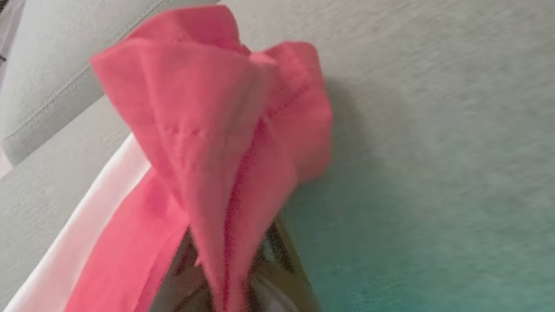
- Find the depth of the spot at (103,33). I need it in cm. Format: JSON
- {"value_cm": 48.3}
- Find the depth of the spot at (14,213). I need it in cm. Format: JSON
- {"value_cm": 30.5}
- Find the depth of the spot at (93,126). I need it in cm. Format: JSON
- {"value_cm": 30.7}
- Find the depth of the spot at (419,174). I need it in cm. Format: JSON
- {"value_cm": 14.1}
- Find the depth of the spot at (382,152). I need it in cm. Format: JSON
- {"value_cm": 15.2}
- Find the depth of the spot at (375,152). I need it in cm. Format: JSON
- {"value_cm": 15.3}
